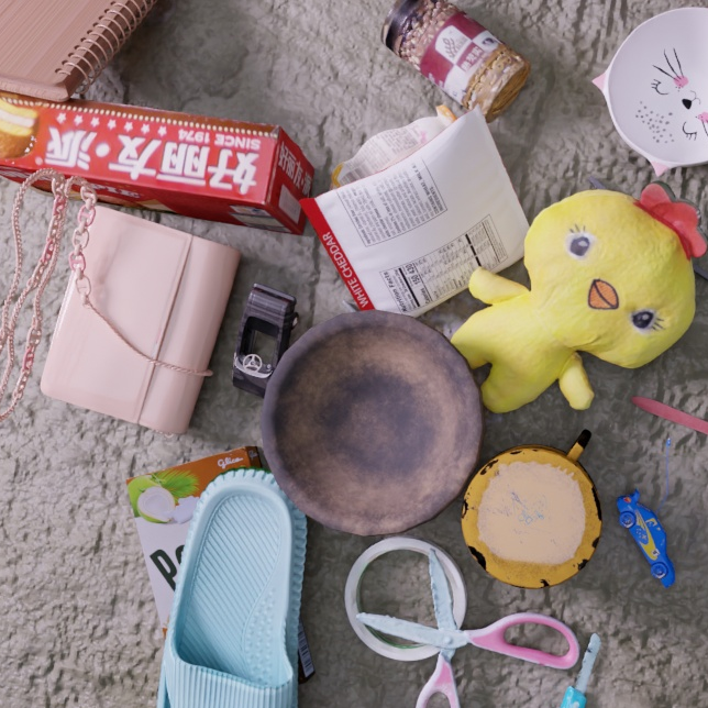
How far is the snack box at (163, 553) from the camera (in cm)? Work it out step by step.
Endpoints: (243, 446), (301, 682)
Actual size ≈ 19.1 cm
Size in the image = √((301 - 243)² + (682 - 446)²) = 243 px
Focal length ≈ 1010 px
Depth = focal length · actual size / size in the image = 1010 · 19.1 / 243 = 79.4 cm
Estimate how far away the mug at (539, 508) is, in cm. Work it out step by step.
Endpoints: (530, 445), (530, 588)
Actual size ≈ 10.3 cm
Size in the image = 588 - 445 = 143 px
Depth = focal length · actual size / size in the image = 1010 · 10.3 / 143 = 72.7 cm
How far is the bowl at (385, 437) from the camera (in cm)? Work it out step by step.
Endpoints: (372, 310), (372, 536)
Actual size ≈ 16.7 cm
Size in the image = 536 - 310 = 226 px
Depth = focal length · actual size / size in the image = 1010 · 16.7 / 226 = 74.6 cm
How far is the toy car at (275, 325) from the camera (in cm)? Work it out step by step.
Endpoints: (279, 291), (246, 392)
Actual size ≈ 8.2 cm
Size in the image = √((279 - 246)² + (392 - 291)²) = 106 px
Depth = focal length · actual size / size in the image = 1010 · 8.2 / 106 = 78.1 cm
